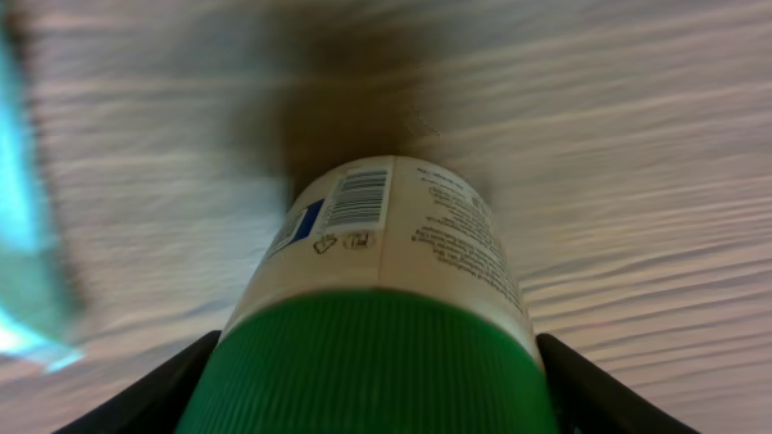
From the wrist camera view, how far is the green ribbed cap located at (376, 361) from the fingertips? ~0.040 meters
